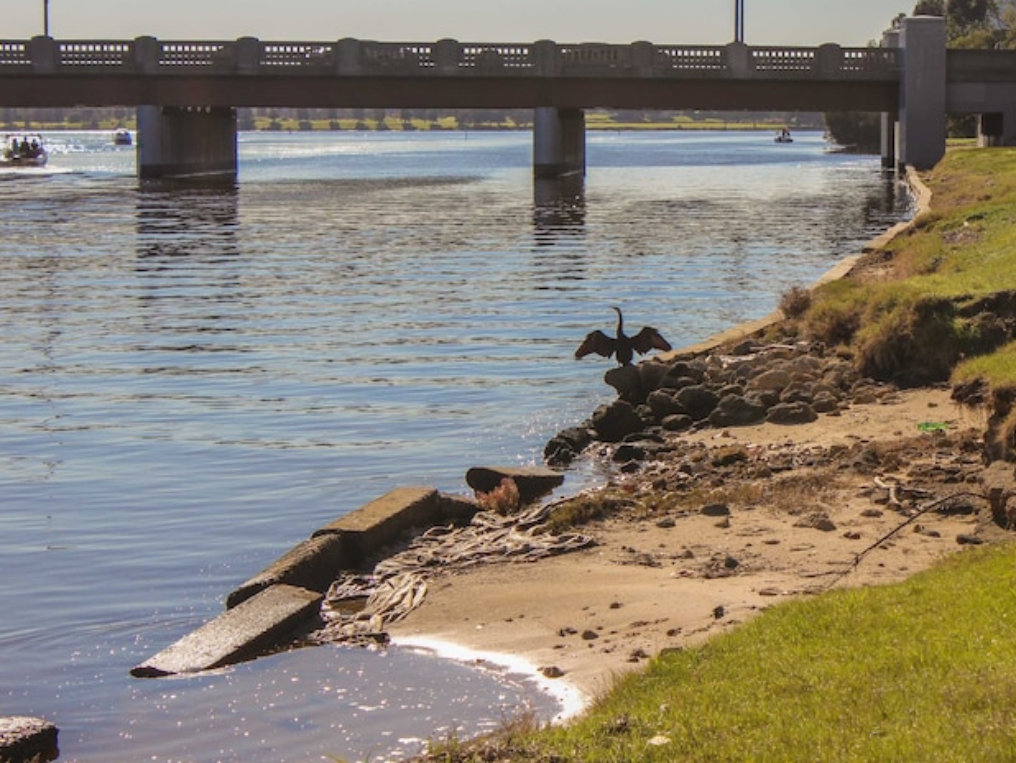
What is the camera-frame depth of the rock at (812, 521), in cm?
1328.9
